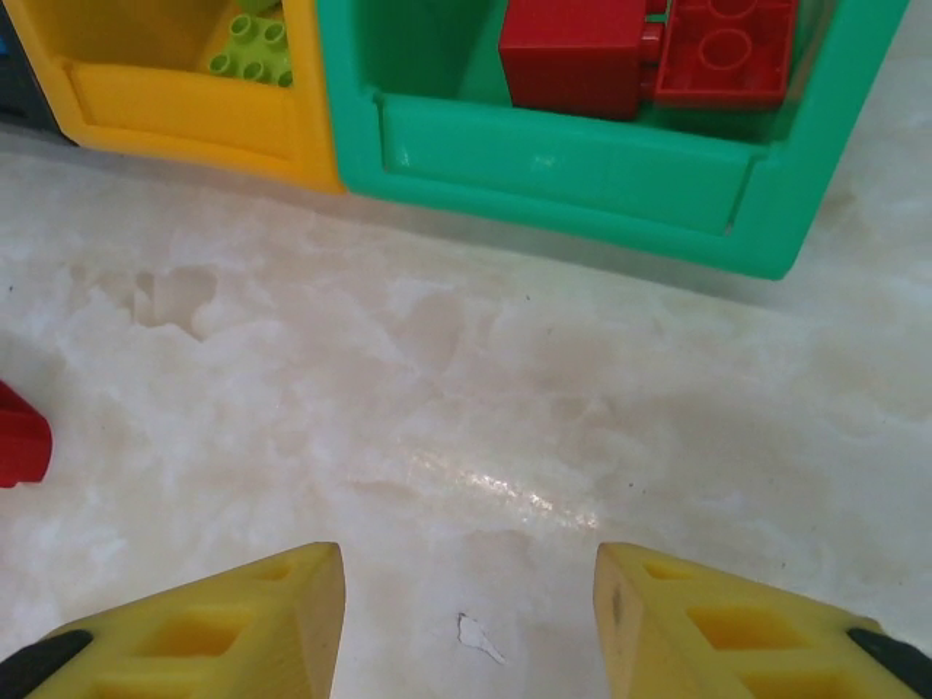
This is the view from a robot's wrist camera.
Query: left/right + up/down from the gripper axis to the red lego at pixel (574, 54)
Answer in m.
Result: To center the red lego at pixel (574, 54) on the tool axis, the gripper moves 0.029 meters right and 0.079 meters up.
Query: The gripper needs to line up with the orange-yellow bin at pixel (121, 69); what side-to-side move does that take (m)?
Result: The sideways correction needed to align the end effector with the orange-yellow bin at pixel (121, 69) is 0.112 meters left.
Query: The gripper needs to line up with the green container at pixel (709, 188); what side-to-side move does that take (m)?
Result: The sideways correction needed to align the end effector with the green container at pixel (709, 188) is 0.054 meters right.
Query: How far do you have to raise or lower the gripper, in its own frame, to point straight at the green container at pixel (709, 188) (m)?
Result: For the arm to point straight at the green container at pixel (709, 188), its up/down shift in the tool frame is 0.051 meters up.
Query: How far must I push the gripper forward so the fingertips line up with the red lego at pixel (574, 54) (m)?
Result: Counting only the direction the gripper points, the red lego at pixel (574, 54) is ahead of the jaw tips by 0.106 meters.
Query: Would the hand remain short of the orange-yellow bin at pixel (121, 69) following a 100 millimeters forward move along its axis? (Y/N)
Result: Y
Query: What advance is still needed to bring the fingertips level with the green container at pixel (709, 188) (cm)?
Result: The remaining forward travel before the fingers are even with the green container at pixel (709, 188) is 6.2 centimeters.
